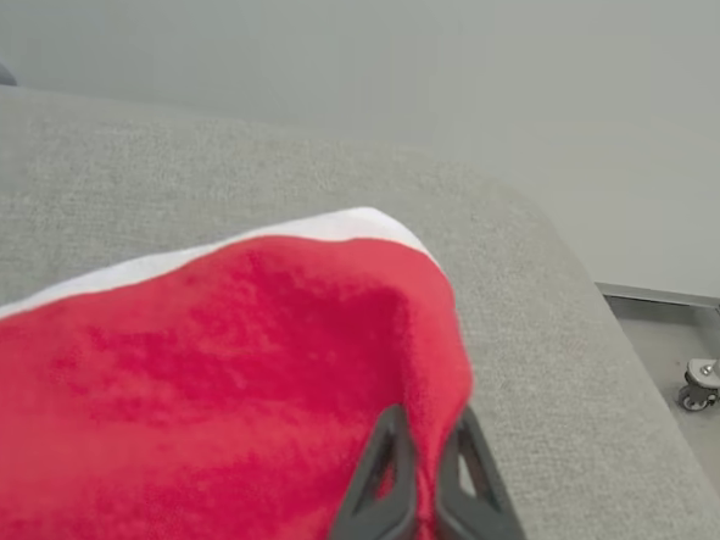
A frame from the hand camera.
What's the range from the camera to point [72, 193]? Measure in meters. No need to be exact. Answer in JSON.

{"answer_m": 0.28}

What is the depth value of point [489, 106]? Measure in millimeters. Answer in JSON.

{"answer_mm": 625}

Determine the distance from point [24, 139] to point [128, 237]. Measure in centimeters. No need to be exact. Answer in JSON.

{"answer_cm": 9}

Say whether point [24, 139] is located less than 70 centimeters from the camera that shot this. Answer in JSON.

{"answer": true}

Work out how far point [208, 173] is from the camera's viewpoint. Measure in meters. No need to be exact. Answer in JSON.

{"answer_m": 0.32}

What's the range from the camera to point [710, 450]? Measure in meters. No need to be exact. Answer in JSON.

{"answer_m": 0.75}

